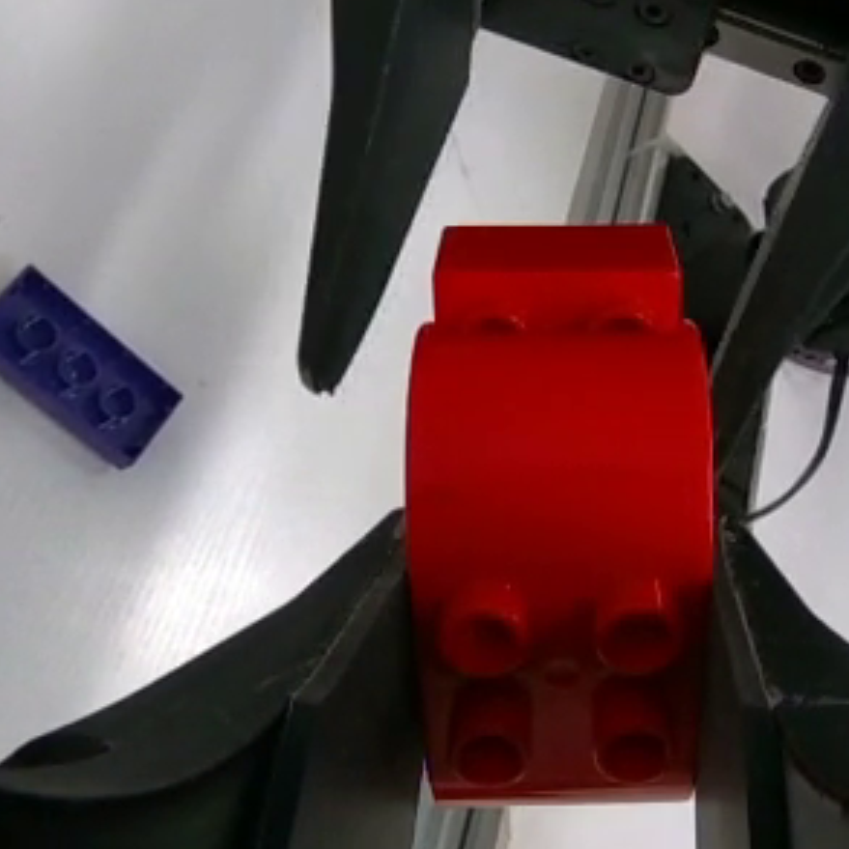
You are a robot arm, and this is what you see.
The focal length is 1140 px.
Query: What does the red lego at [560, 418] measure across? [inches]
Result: 1.2 in
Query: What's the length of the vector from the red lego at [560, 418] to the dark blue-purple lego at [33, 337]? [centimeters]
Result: 29.1 cm
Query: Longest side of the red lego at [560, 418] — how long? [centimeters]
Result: 7.3 cm
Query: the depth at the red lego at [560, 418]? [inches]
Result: 4.8 in
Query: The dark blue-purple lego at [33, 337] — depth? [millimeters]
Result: 355 mm
